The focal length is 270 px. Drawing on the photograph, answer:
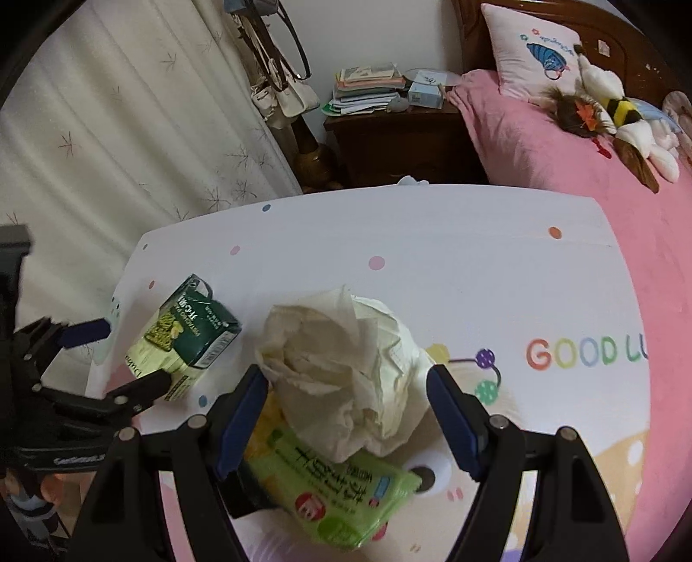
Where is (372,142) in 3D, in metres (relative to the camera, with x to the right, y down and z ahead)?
(0.084, -0.508, 0.760)

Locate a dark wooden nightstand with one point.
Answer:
(397, 138)

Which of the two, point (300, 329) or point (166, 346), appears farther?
point (166, 346)

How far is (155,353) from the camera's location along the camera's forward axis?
162 millimetres

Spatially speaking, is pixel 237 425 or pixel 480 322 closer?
pixel 237 425

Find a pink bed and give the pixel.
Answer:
(584, 173)

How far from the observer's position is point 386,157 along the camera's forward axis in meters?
0.801

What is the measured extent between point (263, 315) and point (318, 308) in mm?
109

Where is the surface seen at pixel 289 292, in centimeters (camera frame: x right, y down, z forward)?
(-4.5, -0.4, 20.7)

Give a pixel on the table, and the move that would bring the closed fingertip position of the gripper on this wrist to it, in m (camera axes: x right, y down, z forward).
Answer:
(432, 225), offset (0.068, -0.094, 0.070)

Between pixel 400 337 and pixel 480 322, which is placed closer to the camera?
pixel 400 337

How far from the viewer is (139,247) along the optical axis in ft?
1.150

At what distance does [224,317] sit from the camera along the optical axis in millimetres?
180

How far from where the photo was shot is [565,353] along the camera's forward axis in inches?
4.94

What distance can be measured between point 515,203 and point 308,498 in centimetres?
26.3

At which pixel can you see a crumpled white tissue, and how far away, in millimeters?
(346, 376), 107 millimeters

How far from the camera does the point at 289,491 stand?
0.110 meters

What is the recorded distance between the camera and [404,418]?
0.406 feet

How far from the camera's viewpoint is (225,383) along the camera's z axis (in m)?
0.185

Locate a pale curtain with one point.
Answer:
(107, 129)

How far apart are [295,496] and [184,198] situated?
594mm

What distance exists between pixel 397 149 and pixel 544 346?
0.815 m
